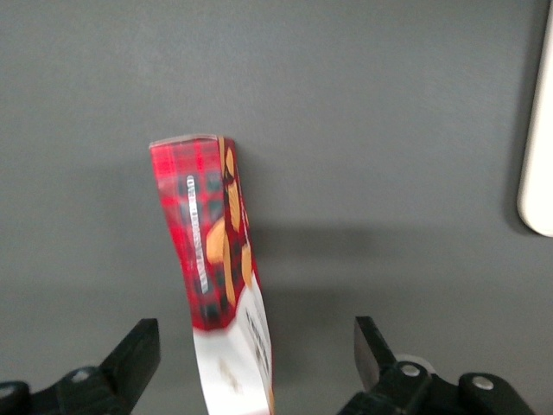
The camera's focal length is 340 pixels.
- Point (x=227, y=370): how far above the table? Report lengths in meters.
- Its height is 0.105 metres.
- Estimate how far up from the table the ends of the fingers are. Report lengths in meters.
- The tips are 0.149 metres up.
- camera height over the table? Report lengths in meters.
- The camera is at 0.302 metres.
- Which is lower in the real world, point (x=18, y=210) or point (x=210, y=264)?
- It's point (x=18, y=210).
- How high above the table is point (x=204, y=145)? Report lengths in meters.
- It's 0.108 metres up.
